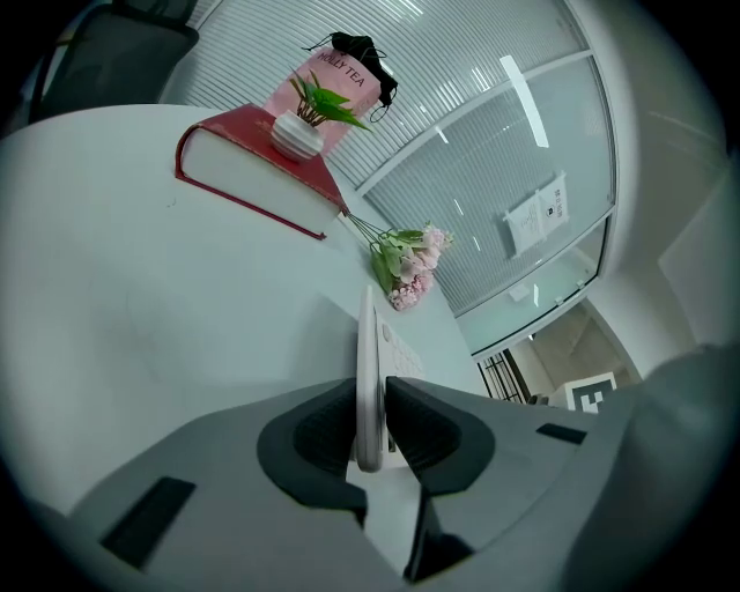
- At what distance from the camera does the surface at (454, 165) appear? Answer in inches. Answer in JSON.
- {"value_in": 24}
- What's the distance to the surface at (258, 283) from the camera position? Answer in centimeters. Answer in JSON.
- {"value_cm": 12}
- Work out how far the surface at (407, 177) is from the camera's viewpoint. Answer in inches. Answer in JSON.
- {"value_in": 25}
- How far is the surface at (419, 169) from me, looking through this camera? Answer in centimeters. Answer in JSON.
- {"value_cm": 62}
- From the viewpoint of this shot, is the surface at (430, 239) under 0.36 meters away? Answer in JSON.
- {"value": true}
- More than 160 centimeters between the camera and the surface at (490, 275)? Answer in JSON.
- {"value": false}
